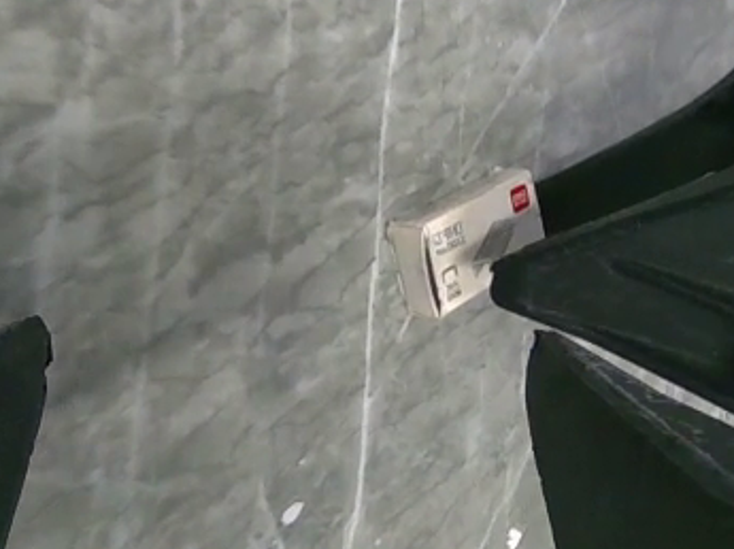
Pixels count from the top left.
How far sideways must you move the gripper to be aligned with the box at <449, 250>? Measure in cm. right 4.6cm
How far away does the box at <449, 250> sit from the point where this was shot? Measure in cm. approximately 25.8cm
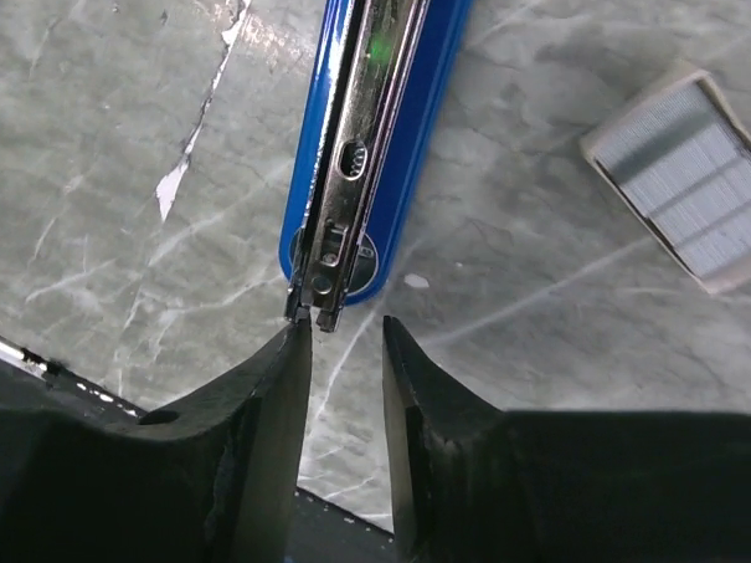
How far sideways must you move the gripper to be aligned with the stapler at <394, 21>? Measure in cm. right 1.2cm
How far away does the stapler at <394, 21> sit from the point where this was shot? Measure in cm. approximately 10.1cm
